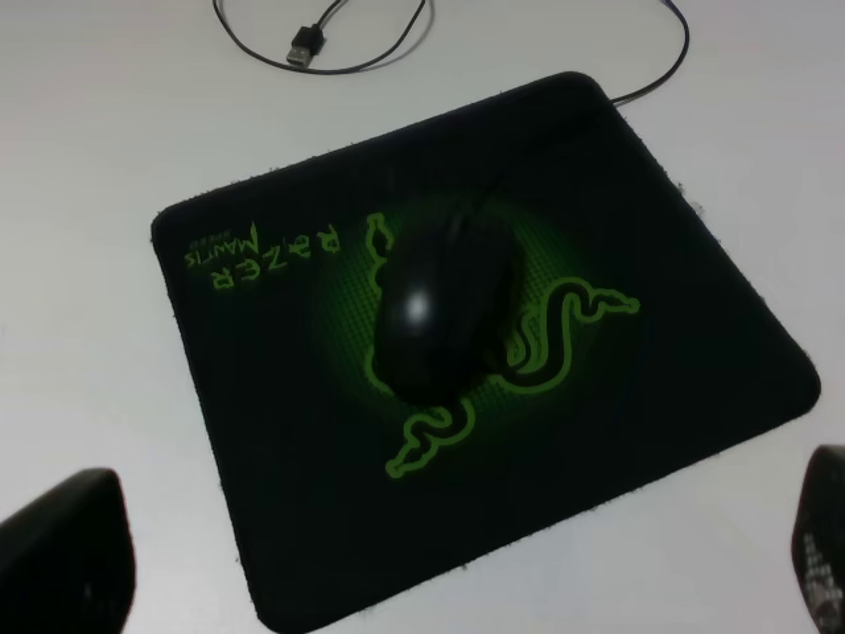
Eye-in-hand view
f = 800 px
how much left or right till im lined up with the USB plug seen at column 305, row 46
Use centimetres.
8 centimetres to the left or so.

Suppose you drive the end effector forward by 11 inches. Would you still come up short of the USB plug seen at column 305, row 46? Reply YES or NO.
YES

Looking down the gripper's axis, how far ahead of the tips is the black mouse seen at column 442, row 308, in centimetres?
The black mouse seen at column 442, row 308: 24 centimetres.

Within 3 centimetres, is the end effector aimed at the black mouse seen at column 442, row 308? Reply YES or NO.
NO

